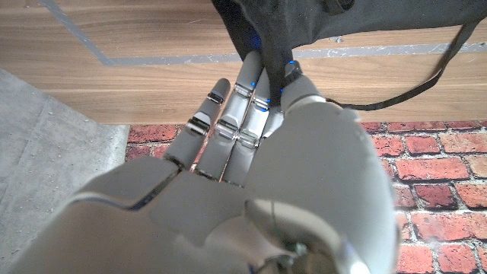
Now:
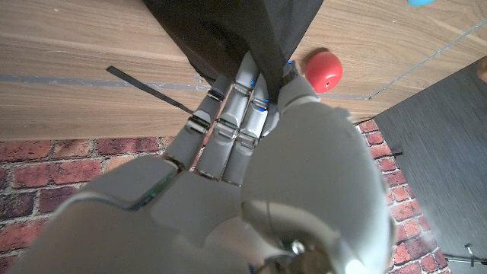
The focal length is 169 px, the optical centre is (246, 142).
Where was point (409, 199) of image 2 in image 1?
out of view
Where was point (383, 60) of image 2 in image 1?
out of view
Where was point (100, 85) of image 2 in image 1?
[225, 61]
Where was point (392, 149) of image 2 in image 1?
out of view
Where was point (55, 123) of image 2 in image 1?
[181, 108]
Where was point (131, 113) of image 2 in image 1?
hidden
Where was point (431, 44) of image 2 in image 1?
out of view
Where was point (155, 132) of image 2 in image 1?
hidden
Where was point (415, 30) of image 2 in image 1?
out of view
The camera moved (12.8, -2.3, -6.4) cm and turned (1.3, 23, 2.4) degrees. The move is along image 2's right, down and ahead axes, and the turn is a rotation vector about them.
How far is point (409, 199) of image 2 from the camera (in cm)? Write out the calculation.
In image 1: out of view, so can't triangulate
Depth by eye: about 83.1 cm
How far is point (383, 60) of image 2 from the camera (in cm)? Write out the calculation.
In image 1: out of view, so can't triangulate
Depth by eye: about 44.0 cm
